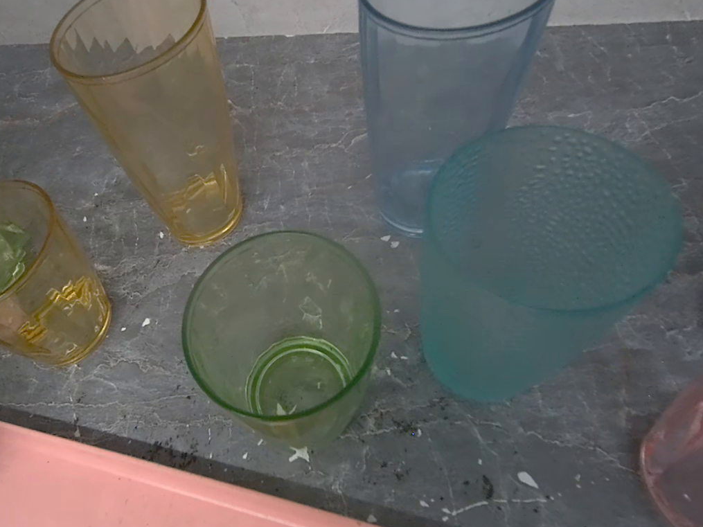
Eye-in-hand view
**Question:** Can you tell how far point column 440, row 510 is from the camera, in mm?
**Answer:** 235

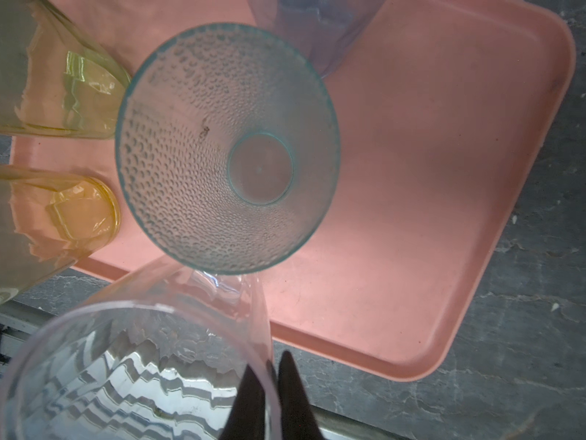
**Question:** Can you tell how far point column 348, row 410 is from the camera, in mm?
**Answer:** 234

